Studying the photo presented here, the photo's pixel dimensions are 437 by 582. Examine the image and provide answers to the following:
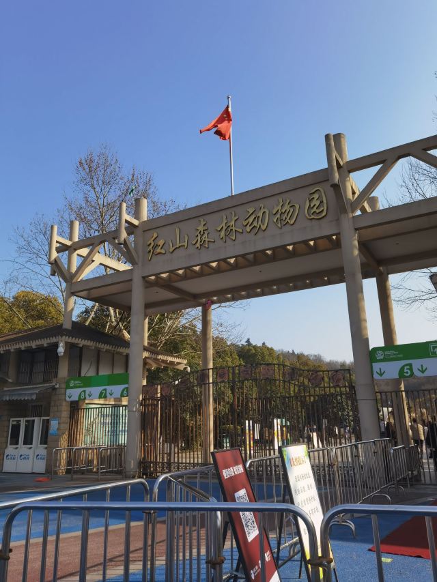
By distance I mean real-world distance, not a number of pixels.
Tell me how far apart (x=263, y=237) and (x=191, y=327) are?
51.9ft

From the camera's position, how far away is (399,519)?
7406mm

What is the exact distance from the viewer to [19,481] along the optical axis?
1552 cm

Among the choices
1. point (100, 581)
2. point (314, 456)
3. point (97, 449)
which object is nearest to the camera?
point (100, 581)

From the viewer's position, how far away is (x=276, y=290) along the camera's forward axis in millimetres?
19016

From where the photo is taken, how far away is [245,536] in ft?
11.7

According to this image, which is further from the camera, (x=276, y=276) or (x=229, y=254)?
(x=276, y=276)

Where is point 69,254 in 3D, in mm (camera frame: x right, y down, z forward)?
(-6157, -1494, 18797)

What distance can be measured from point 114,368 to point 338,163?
1405cm

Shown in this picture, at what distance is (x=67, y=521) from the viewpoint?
26.6 feet

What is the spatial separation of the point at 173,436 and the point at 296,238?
7.86 metres

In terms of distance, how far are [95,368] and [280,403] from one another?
32.3ft

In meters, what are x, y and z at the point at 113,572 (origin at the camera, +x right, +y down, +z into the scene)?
(-1.19, 3.17, 5.12)

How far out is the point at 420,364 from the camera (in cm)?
1136

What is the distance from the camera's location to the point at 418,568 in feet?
16.7

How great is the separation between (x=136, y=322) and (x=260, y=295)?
573 cm

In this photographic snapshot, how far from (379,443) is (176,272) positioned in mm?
9342

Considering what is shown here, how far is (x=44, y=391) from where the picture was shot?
18.7m

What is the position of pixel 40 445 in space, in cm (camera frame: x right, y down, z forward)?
(-732, 638, 1873)

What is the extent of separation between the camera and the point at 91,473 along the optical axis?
17312mm

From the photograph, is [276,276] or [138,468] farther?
[276,276]

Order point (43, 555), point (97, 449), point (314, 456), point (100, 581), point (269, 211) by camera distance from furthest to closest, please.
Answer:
1. point (97, 449)
2. point (269, 211)
3. point (314, 456)
4. point (100, 581)
5. point (43, 555)

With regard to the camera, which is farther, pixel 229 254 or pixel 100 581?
pixel 229 254
